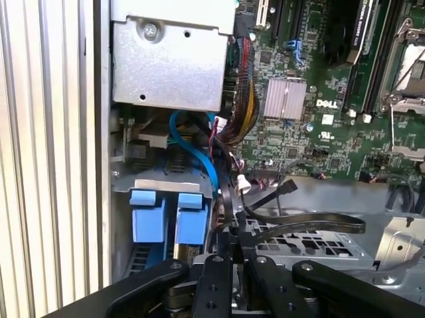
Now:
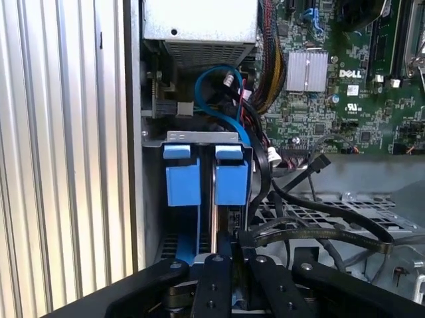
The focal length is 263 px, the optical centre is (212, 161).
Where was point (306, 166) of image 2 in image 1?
[276, 185]
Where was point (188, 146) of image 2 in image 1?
[153, 193]
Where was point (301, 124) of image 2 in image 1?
[275, 148]
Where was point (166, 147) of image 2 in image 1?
[133, 192]
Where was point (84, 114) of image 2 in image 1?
[66, 120]
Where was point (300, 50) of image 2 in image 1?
[281, 77]
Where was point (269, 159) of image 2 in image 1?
[238, 187]
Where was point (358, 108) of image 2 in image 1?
[331, 136]
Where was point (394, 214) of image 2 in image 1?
[349, 238]
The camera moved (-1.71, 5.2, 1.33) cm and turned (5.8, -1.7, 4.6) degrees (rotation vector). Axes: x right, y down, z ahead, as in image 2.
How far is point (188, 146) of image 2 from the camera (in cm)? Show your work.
In image 1: (153, 193)
Lens distortion: small
Without the rotation = (153, 193) rotated by (-5.8, 1.7, -4.6) degrees = (164, 225)
Shift in y = 225 − 146 = 79 px
Pixels from centre = 225 − 161 = 64 px
Depth = (focal length × move down − pixels from centre × move ahead) / shift = (263 × 5.2 − 64 × 1.33) / 79 = (1367.6 − 85.12) / 79 = 1282.48 / 79 = 16.2 cm
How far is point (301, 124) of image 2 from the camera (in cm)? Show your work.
In image 1: (275, 148)
Lens distortion: small
Without the rotation = (275, 148) rotated by (-5.8, 1.7, -4.6) degrees = (283, 169)
Shift in y = 169 − 124 = 45 px
Pixels from centre = 169 − 161 = 8 px
Depth = (focal length × move down − pixels from centre × move ahead) / shift = (263 × 5.2 − 8 × 1.33) / 45 = (1367.6 − 10.64) / 45 = 1356.96 / 45 = 30.2 cm
